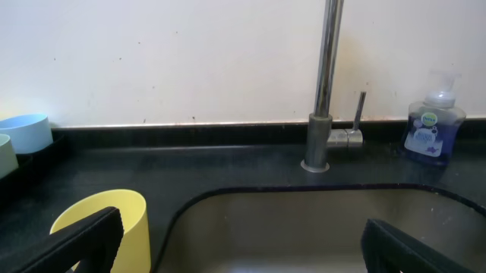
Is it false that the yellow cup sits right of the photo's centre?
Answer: yes
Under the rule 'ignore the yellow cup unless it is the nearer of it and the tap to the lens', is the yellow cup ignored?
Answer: no
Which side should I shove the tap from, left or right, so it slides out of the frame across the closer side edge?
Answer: left
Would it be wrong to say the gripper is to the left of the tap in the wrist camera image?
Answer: no
